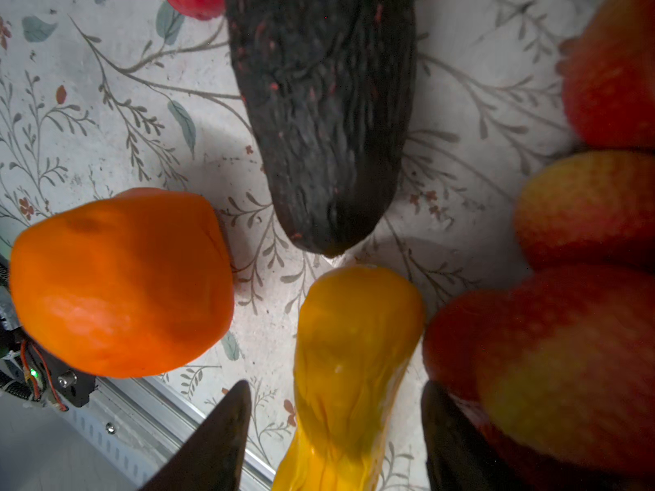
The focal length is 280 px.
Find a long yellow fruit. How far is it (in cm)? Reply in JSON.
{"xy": [363, 309], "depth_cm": 8.9}
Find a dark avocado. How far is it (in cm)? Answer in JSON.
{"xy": [322, 57], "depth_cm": 5.7}
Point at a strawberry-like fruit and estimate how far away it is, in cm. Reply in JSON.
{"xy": [601, 207], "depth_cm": 6.0}
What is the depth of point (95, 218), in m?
0.09
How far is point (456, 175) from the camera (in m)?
0.10
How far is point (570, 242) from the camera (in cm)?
6.4
